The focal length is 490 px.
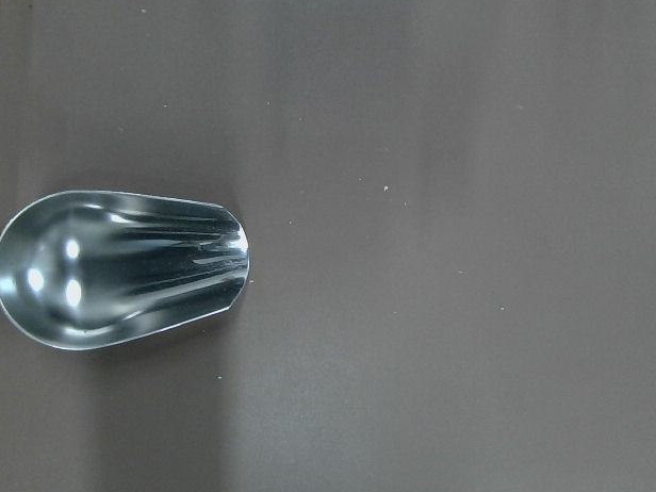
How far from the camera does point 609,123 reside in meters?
0.348

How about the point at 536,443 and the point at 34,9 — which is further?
the point at 536,443

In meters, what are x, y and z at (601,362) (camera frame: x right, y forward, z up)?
(0.200, 0.359, -0.085)

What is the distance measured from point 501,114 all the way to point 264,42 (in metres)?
0.171

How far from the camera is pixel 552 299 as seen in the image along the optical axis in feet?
1.162

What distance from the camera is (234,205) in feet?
1.117

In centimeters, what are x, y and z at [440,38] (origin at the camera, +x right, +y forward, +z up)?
(7.8, 33.9, 14.3)

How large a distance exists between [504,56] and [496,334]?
19.7cm

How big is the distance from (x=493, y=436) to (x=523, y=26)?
0.962ft

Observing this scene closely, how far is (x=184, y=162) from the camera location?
1.106 feet

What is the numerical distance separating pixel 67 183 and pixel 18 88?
7.0 centimetres

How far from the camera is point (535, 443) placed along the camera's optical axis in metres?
0.360

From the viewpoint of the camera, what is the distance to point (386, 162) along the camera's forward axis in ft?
1.125

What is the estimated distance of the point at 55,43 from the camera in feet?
1.078

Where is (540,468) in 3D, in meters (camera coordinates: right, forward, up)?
(0.157, 0.362, -0.164)

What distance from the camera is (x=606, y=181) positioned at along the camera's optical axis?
13.79 inches

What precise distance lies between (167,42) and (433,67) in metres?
0.182

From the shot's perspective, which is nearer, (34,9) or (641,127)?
(34,9)

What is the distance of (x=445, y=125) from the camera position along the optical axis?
0.343 meters

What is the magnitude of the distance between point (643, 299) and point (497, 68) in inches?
7.83
